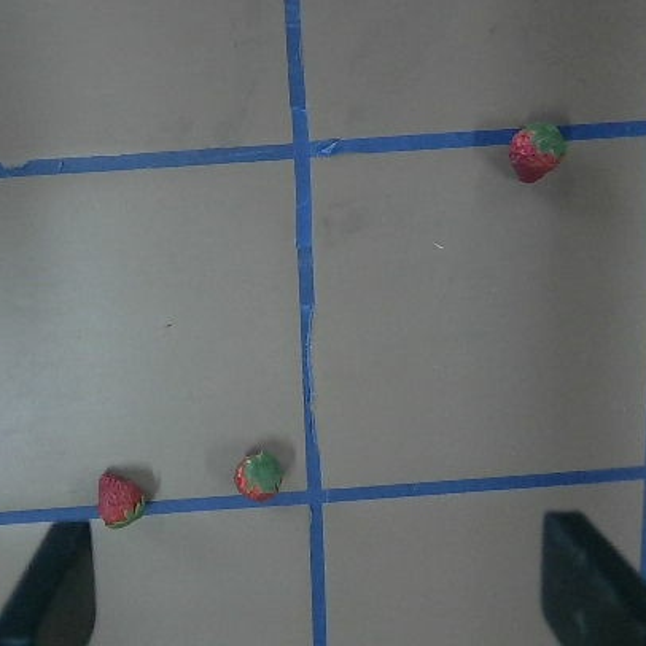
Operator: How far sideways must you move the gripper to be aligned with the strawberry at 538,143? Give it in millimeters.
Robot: 154 millimeters right.
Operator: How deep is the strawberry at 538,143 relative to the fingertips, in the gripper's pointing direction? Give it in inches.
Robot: Approx. 11.7 inches.
